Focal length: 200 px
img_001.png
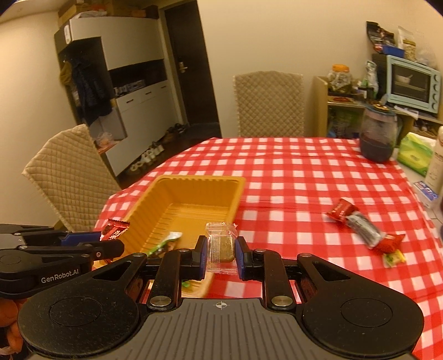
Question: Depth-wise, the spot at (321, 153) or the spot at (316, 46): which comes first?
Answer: spot at (321, 153)

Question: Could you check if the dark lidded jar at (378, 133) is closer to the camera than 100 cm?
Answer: Yep

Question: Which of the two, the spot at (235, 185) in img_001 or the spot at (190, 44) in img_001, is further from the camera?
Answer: spot at (190, 44) in img_001

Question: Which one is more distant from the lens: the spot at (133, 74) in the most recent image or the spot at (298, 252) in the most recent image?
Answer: spot at (133, 74) in the most recent image

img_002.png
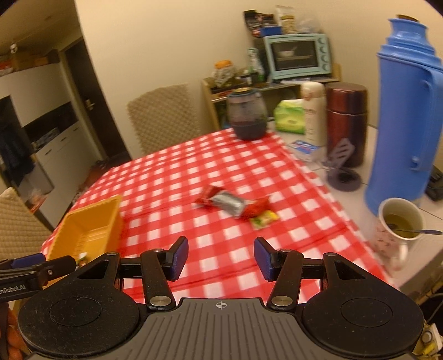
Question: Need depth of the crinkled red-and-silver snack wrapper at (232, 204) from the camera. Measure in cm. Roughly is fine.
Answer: 42

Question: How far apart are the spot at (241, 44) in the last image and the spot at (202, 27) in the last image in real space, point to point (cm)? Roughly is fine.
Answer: 31

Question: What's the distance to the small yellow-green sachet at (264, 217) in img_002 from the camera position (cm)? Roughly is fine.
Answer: 38

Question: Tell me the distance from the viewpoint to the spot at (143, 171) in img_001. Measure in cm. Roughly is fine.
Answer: 234

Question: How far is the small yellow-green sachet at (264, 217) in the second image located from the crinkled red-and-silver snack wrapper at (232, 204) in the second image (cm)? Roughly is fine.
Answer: 7

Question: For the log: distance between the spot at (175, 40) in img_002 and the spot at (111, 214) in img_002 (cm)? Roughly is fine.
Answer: 131

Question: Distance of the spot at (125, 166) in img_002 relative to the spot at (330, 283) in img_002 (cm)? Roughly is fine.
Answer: 85

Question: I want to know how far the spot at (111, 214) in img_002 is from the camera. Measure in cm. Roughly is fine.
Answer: 48

